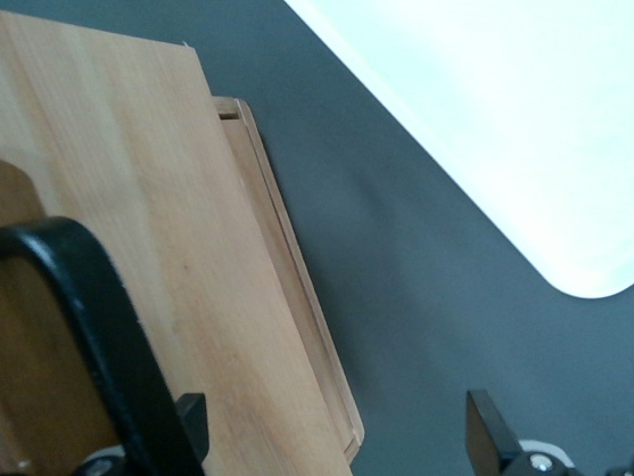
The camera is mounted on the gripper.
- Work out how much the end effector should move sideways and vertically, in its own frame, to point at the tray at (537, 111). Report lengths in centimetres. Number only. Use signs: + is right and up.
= [12.5, 12.5]
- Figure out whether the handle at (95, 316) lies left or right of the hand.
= left
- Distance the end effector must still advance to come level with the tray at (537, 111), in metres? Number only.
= 0.150
